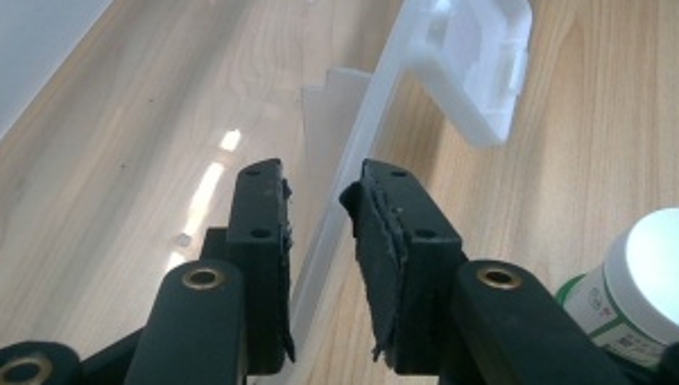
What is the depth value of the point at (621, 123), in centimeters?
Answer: Approximately 24.6 centimeters
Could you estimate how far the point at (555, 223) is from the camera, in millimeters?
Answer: Approximately 218 millimeters
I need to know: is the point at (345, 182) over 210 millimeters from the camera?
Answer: No
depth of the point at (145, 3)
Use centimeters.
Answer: Approximately 28.6 centimeters
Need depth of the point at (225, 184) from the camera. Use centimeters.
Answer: Approximately 22.3 centimeters
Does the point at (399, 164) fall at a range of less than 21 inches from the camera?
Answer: Yes
